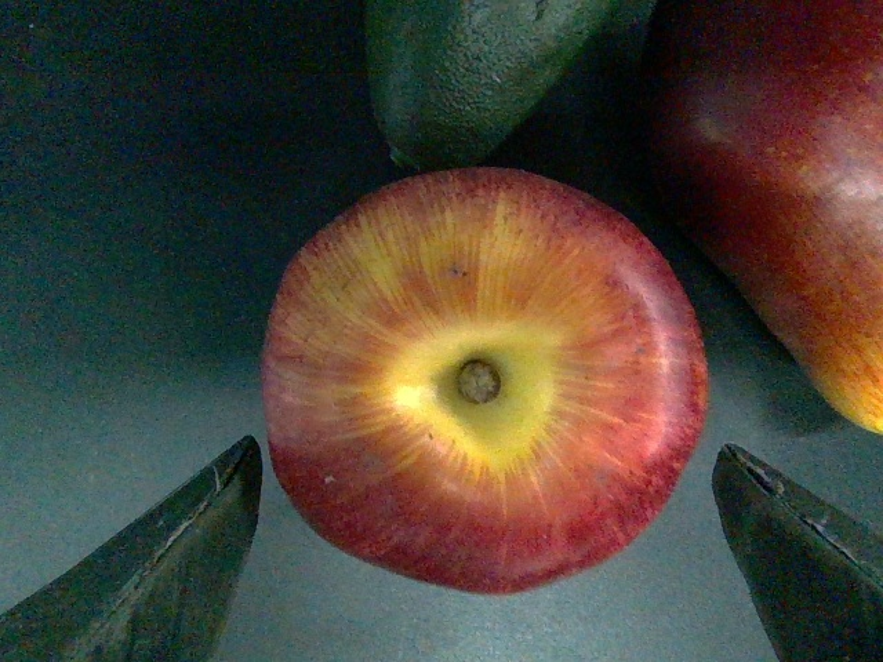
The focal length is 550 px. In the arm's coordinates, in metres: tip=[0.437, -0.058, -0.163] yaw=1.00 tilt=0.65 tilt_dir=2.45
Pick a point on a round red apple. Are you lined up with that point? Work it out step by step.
Round red apple: pixel (483, 381)
Where the gripper would land if lowered vertically: (484, 460)
Offset right in the image ≈ -0.003 m
Offset up in the image ≈ 0.014 m
Image right, in the arm's axes = (cos(yaw), sin(yaw)) = (cos(1.00), sin(1.00)) = (0.540, 0.841)
Image up, in the arm's axes = (-sin(yaw), cos(yaw)) = (-0.841, 0.540)
Move = offset right · image right + offset up · image up = -0.003 · (0.540, 0.841) + 0.014 · (-0.841, 0.540) = (-0.013, 0.005) m
New position = tip + move = (0.437, -0.058) + (-0.013, 0.005) = (0.424, -0.053) m
Distance to move = √((-0.013)² + 0.005²) = 0.014 m
Lined up (within 0.02 m)? 0.014 < 0.02, so yes
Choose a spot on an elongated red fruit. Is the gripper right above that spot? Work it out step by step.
Elongated red fruit: pixel (787, 181)
Where the gripper would land if lowered vertically: (484, 460)
Offset right in the image ≈ 0.058 m
Offset up in the image ≈ 0.054 m
Image right, in the arm's axes = (cos(yaw), sin(yaw)) = (cos(1.00), sin(1.00)) = (0.540, 0.841)
Image up, in the arm's axes = (-sin(yaw), cos(yaw)) = (-0.841, 0.540)
Move = offset right · image right + offset up · image up = 0.058 · (0.540, 0.841) + 0.054 · (-0.841, 0.540) = (-0.014, 0.078) m
New position = tip + move = (0.437, -0.058) + (-0.014, 0.078) = (0.423, 0.020) m
Distance to move = √((-0.014)² + 0.078²) = 0.079 m
Lined up (within 0.02 m)? 0.079 ≥ 0.02, so no
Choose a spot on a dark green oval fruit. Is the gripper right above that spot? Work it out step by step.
Dark green oval fruit: pixel (469, 69)
Where the gripper would land if lowered vertically: (484, 460)
Offset right in the image ≈ -0.004 m
Offset up in the image ≈ 0.073 m
Image right, in the arm's axes = (cos(yaw), sin(yaw)) = (cos(1.00), sin(1.00)) = (0.540, 0.841)
Image up, in the arm's axes = (-sin(yaw), cos(yaw)) = (-0.841, 0.540)
Move = offset right · image right + offset up · image up = -0.004 · (0.540, 0.841) + 0.073 · (-0.841, 0.540) = (-0.064, 0.036) m
New position = tip + move = (0.437, -0.058) + (-0.064, 0.036) = (0.373, -0.022) m
Distance to move = √((-0.064)² + 0.036²) = 0.073 m
Lined up (within 0.02 m)? 0.073 ≥ 0.02, so no
